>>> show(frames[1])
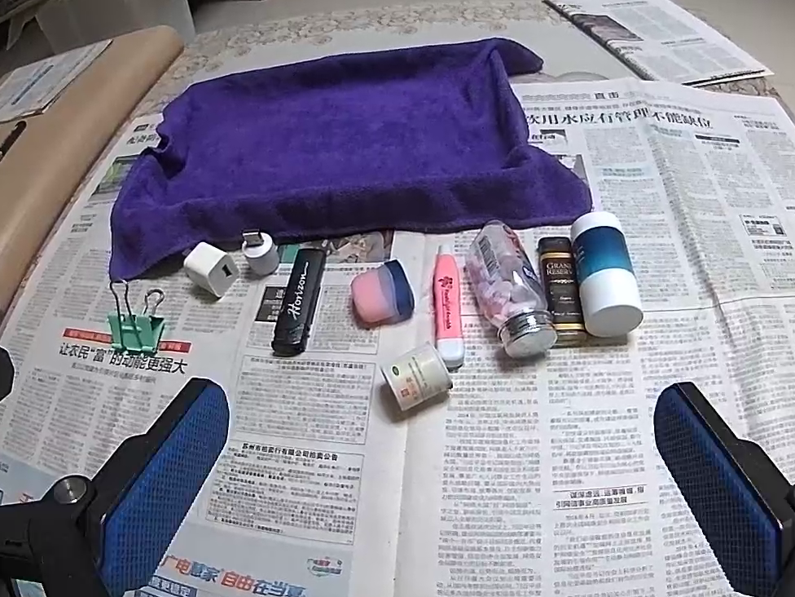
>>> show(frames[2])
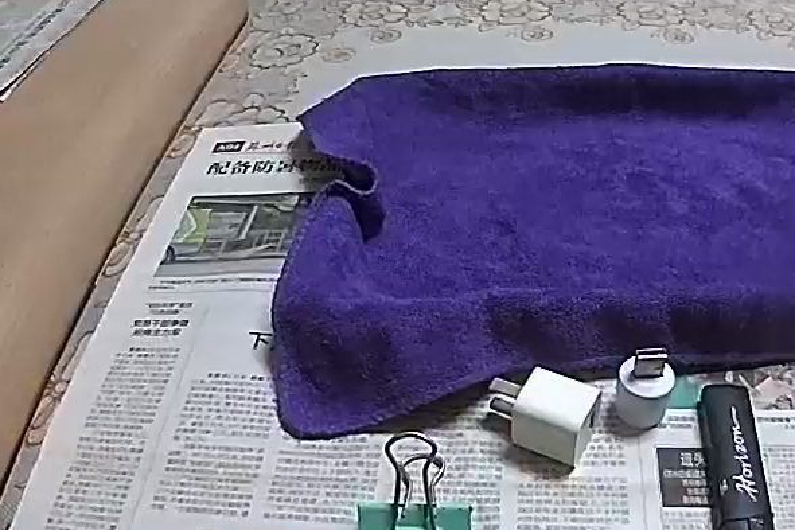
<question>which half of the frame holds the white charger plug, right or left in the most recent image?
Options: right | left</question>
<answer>right</answer>
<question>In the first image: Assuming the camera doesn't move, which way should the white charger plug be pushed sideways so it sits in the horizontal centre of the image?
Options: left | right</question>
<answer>right</answer>
